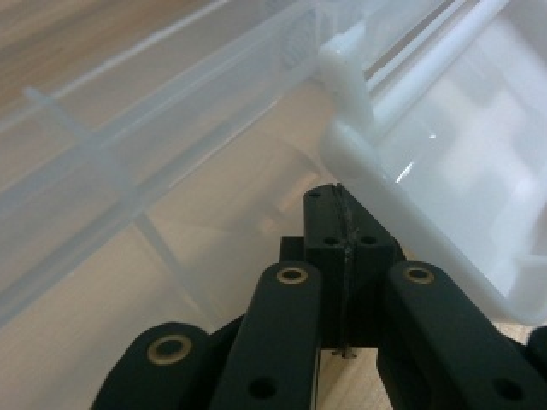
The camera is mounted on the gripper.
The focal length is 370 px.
In terms of distance to the camera, between pixel <26, 209> and pixel <98, 332> the larger belongs to pixel <26, 209>.
Comparing how far pixel <173, 111> and pixel <358, 369> are from the camera, the farther is pixel <173, 111>.
Measured from the camera, the closer of pixel <175, 328> and pixel <375, 388> is pixel <175, 328>.
From the lens, pixel <14, 376> is about 124 millimetres away.
